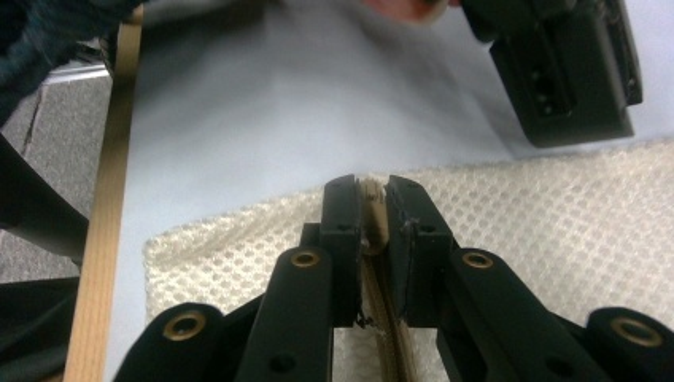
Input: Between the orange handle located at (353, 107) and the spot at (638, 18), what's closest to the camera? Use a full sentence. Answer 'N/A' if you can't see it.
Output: N/A
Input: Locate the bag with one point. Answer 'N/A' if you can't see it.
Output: (557, 231)
